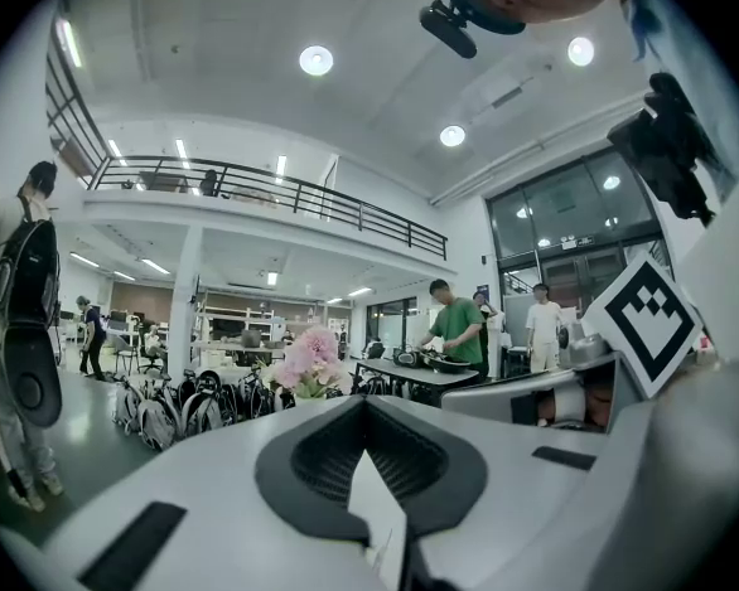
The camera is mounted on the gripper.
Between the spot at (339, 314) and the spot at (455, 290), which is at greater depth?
the spot at (339, 314)
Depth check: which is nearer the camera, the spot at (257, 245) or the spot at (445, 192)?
the spot at (257, 245)
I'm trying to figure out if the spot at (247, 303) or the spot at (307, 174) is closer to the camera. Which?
the spot at (307, 174)
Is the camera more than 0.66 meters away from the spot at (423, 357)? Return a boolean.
true
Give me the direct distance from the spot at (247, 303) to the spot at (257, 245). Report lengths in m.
~4.0 meters
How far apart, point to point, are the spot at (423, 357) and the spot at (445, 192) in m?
~4.5 meters
